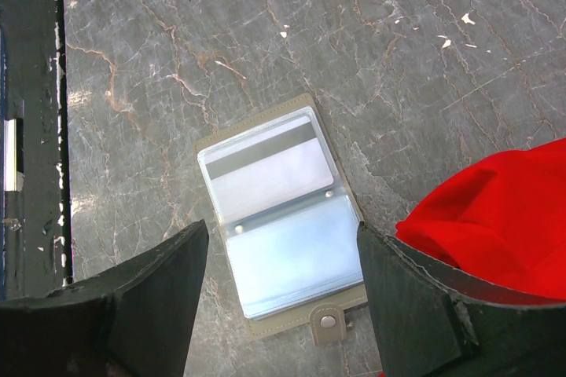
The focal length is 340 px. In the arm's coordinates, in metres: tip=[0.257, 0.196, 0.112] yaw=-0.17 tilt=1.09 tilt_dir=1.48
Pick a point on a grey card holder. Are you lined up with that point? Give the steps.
Grey card holder: at (288, 215)
Where the gripper would land, going straight down: (302, 238)
Error right in the image ≈ -0.010 m
Error up in the image ≈ 0.017 m
Image right, in the arm's axes = (cos(yaw), sin(yaw)) = (cos(-0.17), sin(-0.17)) = (0.986, -0.169)
Image up, in the arm's axes = (-sin(yaw), cos(yaw)) = (0.169, 0.986)
Move = error right × image right + error up × image up = -0.010 × (0.986, -0.169) + 0.017 × (0.169, 0.986) = (-0.007, 0.018) m
New position = tip + move = (0.257, 0.196) + (-0.007, 0.018) = (0.250, 0.214) m
Length of the move = √((-0.007)² + 0.018²) = 0.019 m
Lined up (within 0.02 m)? 0.019 < 0.02, so yes
